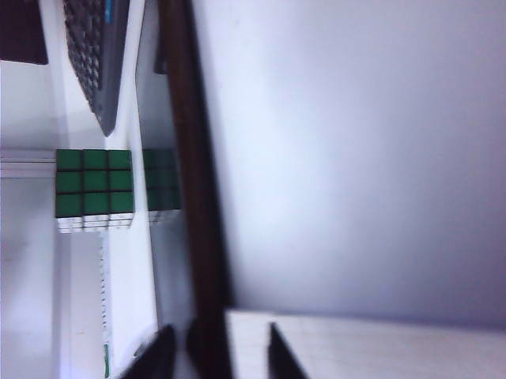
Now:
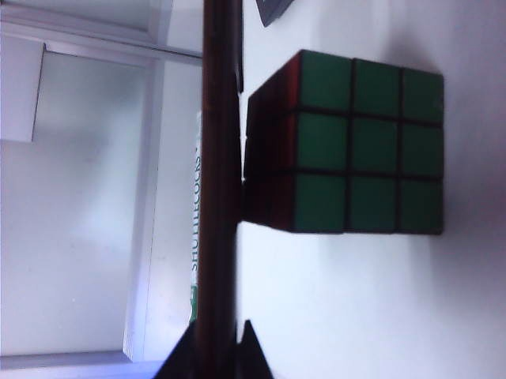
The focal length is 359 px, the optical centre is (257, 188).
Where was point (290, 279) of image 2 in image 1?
[126, 281]
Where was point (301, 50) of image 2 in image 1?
[56, 149]
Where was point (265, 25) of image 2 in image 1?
[106, 136]
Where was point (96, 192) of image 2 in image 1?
[16, 286]
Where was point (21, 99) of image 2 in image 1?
out of view
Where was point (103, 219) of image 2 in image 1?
[24, 309]
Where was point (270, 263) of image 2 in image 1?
[123, 281]
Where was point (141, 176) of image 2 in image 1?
[56, 265]
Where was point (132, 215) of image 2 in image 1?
[50, 302]
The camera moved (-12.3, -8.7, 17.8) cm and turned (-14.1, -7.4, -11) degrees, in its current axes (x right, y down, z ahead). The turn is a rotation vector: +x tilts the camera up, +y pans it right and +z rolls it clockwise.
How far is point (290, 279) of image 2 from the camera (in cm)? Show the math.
Same point in image 1: (126, 281)
Lens distortion: small
Corrected for the turn = (126, 281) rotated by (14.1, 7.4, 11) degrees = (173, 169)
Disparity in x = 173 - 290 = -117 px
Pixels from centre = 173 - 257 = -84 px
Depth = (focal length * move right - pixels from centre * move ahead) / disparity = (359 * (-12.3) - (-84) * 17.8) / (-117) = (-4415.7 - (-1495.2)) / (-117) = -2920.5 / (-117) = 25.0 cm
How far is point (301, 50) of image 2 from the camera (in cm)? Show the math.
Same point in image 1: (56, 149)
Lens distortion: small
Corrected for the turn = (56, 149) rotated by (14.1, 7.4, 11) degrees = (121, 26)
Disparity in x = 121 - 301 = -180 px
Pixels from centre = 121 - 257 = -136 px
Depth = (focal length * move right - pixels from centre * move ahead) / disparity = (359 * (-12.3) - (-136) * 17.8) / (-180) = (-4415.7 - (-2420.8)) / (-180) = -1994.9 / (-180) = 11.1 cm
